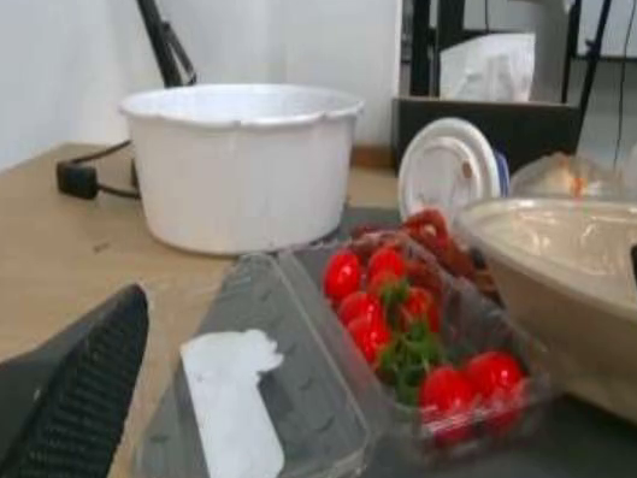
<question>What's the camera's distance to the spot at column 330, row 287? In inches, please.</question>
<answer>15.3 in</answer>
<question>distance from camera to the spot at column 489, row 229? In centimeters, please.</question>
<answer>34.9 cm</answer>
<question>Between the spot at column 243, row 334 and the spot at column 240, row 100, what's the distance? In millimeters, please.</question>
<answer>328 mm</answer>
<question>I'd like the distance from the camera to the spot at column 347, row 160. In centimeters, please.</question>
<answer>52.2 cm</answer>
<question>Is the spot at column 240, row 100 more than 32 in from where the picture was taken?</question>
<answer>Nope</answer>
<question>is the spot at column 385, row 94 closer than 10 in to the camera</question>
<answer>Nope</answer>
